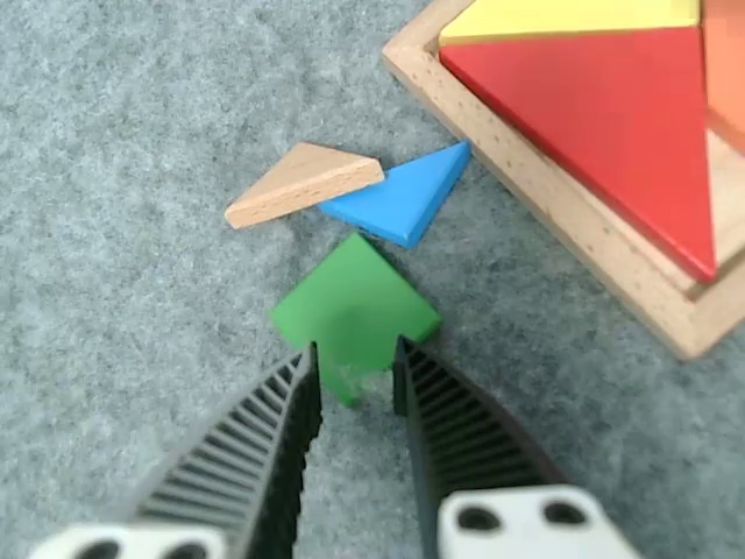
is the green square down or up from the plain wood triangle @ (x=314, y=174) in the photo? one word answer
Answer: Down.
Say right or left: which way should the red triangle @ (x=611, y=104) move to be centred horizontally in this photo?
Answer: Left.
To bring the plain wood triangle @ (x=314, y=174) to the red triangle @ (x=611, y=104), is the motion to the right or to the left in the image?
Answer: Right.
As the image shows it, is the green square left or right of the red triangle @ (x=611, y=104)?
Answer: Left.
one word, left or right: which side of the light blue triangle @ (x=397, y=209) is the red triangle @ (x=611, y=104) on in the picture?
Answer: Right.
For the red triangle @ (x=611, y=104) to reach the light blue triangle @ (x=397, y=209), which vertical direction in the image does it need to move?
Answer: Down.
